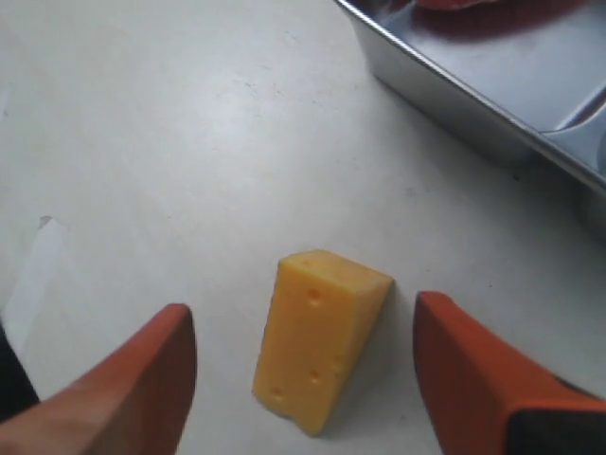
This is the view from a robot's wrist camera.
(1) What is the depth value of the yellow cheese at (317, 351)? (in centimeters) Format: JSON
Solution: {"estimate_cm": 16.0}
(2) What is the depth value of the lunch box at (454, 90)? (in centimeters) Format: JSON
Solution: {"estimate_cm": 16.0}
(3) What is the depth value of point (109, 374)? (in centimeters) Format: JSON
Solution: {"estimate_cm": 8.3}
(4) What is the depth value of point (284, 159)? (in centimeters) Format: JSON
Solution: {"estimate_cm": 23.5}
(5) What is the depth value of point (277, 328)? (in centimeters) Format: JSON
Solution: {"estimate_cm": 16.4}
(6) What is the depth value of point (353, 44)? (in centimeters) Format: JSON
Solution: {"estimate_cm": 24.8}
